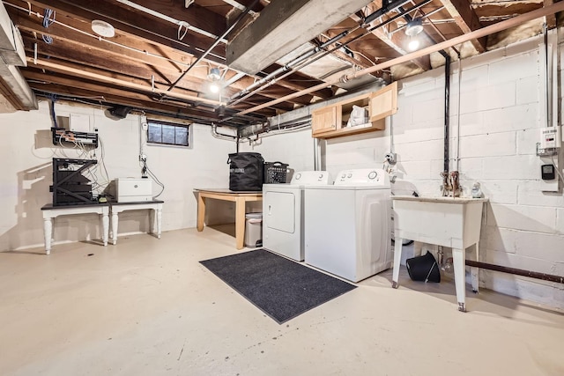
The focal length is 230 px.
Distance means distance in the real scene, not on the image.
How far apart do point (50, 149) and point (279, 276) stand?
3.85 metres

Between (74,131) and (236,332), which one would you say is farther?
(74,131)

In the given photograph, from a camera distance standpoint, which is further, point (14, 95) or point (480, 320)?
point (14, 95)

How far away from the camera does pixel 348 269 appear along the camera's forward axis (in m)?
2.27

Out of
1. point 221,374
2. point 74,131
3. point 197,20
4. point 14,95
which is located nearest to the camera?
point 221,374

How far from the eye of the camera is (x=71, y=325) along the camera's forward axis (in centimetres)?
155

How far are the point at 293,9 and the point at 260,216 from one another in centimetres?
256

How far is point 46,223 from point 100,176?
1079mm

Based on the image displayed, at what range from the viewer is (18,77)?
244 cm

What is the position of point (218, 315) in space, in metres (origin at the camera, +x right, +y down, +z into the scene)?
(-0.46, 0.93, 1.68)

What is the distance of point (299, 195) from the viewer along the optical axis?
108 inches

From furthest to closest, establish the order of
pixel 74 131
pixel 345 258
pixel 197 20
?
pixel 74 131, pixel 345 258, pixel 197 20

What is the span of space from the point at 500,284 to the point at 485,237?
1.37 feet

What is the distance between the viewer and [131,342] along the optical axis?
4.59ft

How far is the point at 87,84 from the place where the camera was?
2.98 m

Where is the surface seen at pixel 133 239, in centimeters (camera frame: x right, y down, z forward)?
(-242, 83, 378)

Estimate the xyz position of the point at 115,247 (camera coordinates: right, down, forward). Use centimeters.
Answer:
(-237, 85, 330)

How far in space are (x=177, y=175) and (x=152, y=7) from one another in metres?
3.31

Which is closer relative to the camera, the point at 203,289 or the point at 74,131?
the point at 203,289

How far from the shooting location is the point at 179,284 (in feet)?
7.11

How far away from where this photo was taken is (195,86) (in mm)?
3268

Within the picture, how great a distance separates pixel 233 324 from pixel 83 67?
10.6 feet

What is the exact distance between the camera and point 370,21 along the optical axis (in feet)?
5.37
